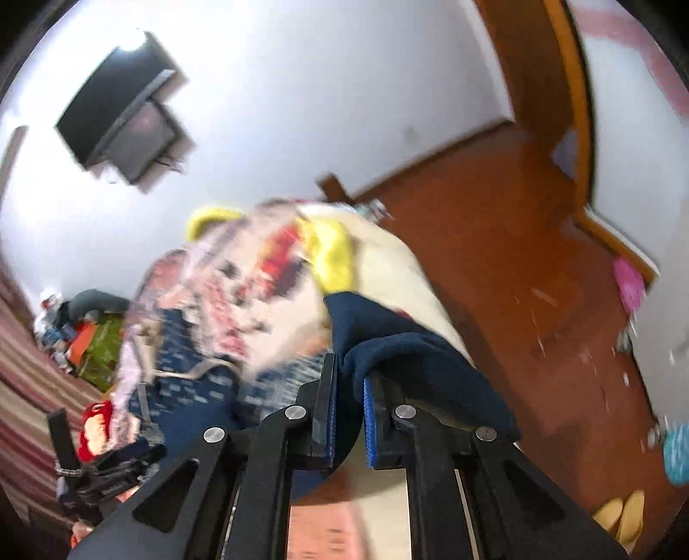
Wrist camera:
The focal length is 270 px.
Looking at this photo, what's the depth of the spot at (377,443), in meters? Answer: about 0.07 meters
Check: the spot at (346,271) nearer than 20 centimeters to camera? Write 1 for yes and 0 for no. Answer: 0
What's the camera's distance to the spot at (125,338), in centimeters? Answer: about 64 centimeters
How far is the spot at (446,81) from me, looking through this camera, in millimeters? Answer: about 1203 millimeters
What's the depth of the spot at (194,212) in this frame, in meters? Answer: about 1.29 meters
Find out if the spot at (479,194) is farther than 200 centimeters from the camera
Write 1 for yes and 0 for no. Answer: 0
